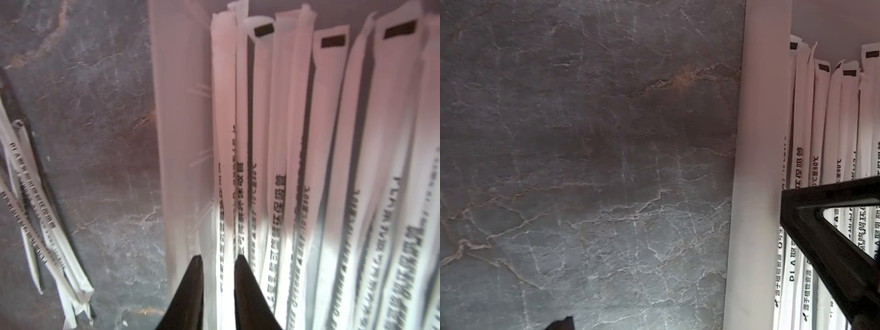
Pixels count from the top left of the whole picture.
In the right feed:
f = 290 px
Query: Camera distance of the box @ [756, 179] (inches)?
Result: Roughly 7in.
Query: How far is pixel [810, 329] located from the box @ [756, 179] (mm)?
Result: It comes to 118mm.
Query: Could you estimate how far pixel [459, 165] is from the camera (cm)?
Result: The camera is 17cm from pixel [459, 165].
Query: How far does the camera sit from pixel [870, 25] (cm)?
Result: It's 23cm away.
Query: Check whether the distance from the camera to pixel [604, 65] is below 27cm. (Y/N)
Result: Y
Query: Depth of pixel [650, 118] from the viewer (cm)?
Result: Pixel [650, 118] sits about 19cm away.
